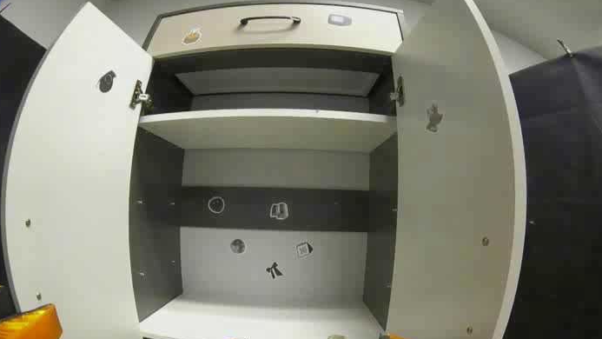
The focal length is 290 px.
Input: Which has more distance from the camera: the spot at pixel <242, 246> or the spot at pixel <391, 149>?
(1) the spot at pixel <242, 246>
(2) the spot at pixel <391, 149>
Output: 1
Input: Please tell me whether the spot at pixel <188, 331> or the spot at pixel <301, 210> is farther from the camera.
(1) the spot at pixel <188, 331>
(2) the spot at pixel <301, 210>
Output: 2
Input: How far into the scene is the spot at pixel <173, 43>, counting from the camera?
(1) 46 centimeters
(2) 65 centimeters
Output: 1
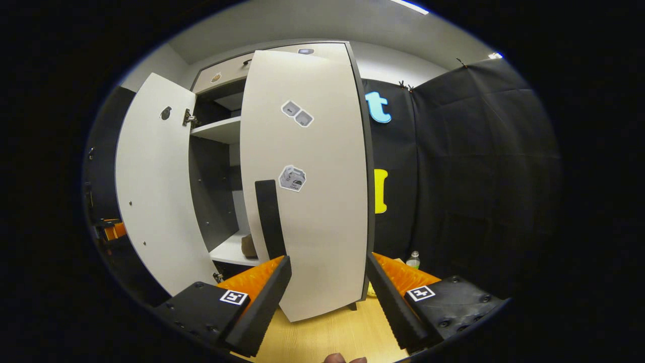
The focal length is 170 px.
Input: Which has more distance from the camera: the spot at pixel <433, 181> or the small bottle seen at <413, 259>?
(1) the spot at pixel <433, 181>
(2) the small bottle seen at <413, 259>
Output: 1
Input: Please tell me whether the spot at pixel <206, 229> or the spot at pixel <315, 126> is farther from the camera.
(1) the spot at pixel <315, 126>
(2) the spot at pixel <206, 229>
Output: 2
Input: How far into the scene is the spot at pixel <356, 151>, counting from the camera?
(1) 34 centimeters
(2) 17 centimeters
Output: 1
